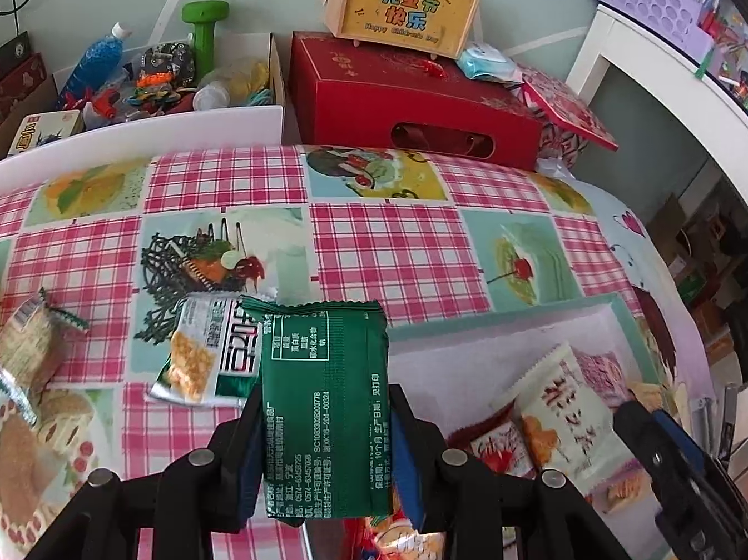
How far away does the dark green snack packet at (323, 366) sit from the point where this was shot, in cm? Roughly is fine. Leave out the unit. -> 11
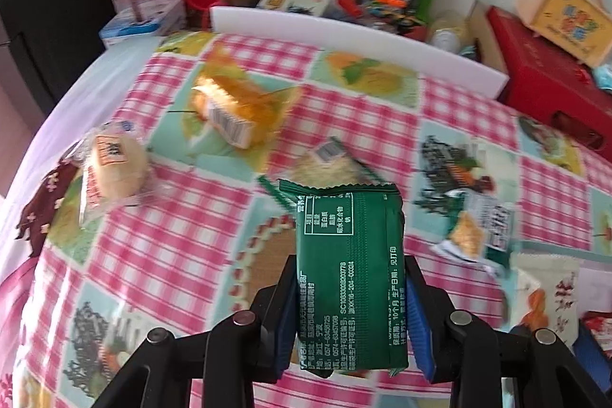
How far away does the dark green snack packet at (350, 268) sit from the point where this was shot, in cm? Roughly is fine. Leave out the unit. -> 10
